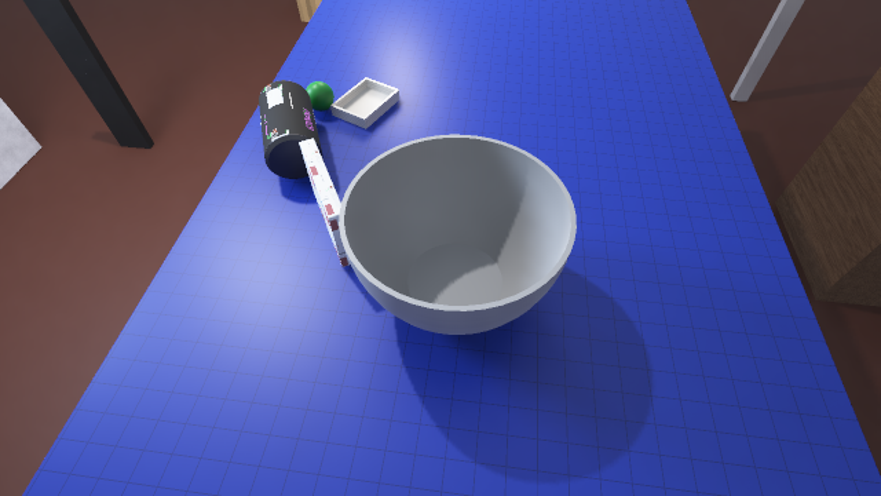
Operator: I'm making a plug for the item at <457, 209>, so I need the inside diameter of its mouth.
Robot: About 7.5 inches.
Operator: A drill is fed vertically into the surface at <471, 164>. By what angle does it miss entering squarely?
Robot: About 78 deg.
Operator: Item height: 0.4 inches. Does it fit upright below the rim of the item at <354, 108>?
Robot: Yep.
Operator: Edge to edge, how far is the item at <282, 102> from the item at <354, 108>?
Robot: About 1.0 inches.
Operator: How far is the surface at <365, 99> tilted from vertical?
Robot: About 89 deg.
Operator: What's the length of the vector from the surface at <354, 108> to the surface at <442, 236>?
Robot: About 10.7 inches.
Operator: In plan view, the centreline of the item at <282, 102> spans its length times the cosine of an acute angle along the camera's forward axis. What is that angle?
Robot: About 16 deg.
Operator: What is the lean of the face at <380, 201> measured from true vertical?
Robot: About 18 deg.
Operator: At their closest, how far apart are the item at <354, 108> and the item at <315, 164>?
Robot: About 4.8 inches.
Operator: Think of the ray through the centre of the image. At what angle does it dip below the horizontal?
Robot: About 52 deg.
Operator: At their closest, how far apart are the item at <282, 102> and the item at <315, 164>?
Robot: About 1.0 inches.
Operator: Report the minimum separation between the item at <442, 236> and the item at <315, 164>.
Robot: About 0.4 inches.
